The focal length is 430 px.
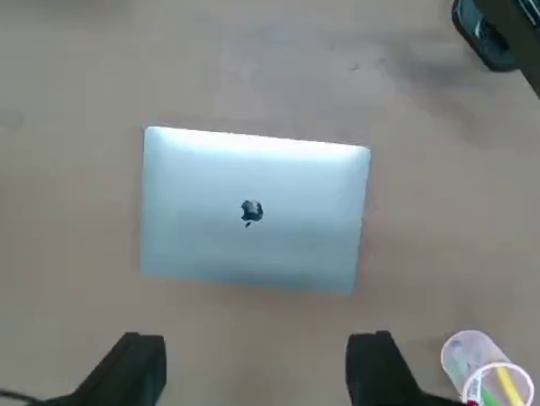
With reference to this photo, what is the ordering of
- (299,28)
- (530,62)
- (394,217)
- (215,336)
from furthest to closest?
(215,336), (394,217), (299,28), (530,62)

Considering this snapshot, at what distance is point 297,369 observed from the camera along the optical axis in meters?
0.630

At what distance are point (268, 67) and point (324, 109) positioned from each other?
0.302 feet

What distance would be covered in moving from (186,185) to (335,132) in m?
0.215

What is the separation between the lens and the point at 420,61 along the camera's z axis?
0.552m

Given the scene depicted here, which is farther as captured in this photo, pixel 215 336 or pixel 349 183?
pixel 215 336

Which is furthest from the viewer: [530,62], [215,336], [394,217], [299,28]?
[215,336]

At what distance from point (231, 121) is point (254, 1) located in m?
0.156

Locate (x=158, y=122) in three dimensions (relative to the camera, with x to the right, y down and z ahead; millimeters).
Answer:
(-149, -108, 581)

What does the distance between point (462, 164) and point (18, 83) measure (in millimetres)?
611

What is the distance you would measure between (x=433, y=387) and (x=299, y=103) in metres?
0.465

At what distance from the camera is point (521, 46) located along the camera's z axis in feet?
1.191

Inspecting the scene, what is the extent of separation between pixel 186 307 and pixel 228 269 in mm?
87

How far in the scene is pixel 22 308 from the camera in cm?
63.6

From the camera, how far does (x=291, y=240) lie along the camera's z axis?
591mm

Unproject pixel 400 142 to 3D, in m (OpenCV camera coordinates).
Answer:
(0.178, -0.082, 0.571)

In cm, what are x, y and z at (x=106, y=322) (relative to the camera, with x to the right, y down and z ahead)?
(-24.2, 17.7, 63.4)

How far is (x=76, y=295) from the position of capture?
62.9 cm

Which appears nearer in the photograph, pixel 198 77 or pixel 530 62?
pixel 530 62

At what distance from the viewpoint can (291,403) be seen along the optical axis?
64.0cm

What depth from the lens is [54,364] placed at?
25.54 inches

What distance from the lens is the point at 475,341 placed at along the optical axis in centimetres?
58.7

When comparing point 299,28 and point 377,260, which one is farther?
point 377,260
